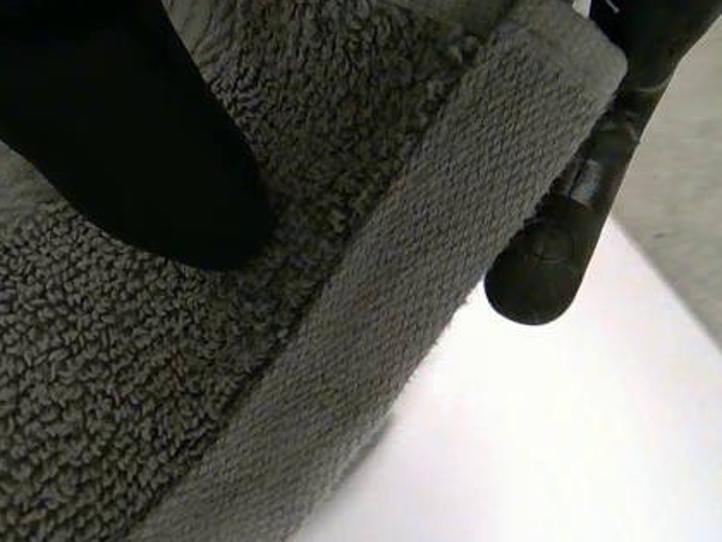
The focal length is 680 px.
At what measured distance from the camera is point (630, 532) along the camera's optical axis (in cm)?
28.8

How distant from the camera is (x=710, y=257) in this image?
53.1 cm

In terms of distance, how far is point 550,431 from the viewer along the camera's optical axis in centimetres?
29.2

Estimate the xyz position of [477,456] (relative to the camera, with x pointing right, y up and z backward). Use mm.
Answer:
(41, -67, -244)

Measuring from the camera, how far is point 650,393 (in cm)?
39.6

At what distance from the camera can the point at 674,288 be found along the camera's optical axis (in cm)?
54.7

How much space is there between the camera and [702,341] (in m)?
0.522

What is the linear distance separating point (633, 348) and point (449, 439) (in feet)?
0.731

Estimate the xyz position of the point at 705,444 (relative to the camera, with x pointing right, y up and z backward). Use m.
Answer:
(0.203, -0.103, -0.406)

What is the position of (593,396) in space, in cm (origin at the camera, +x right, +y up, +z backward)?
(11.5, -6.3, -34.2)

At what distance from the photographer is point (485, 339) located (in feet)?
0.981

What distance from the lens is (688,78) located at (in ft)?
1.677

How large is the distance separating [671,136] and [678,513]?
0.992 feet

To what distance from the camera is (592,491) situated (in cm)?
28.6
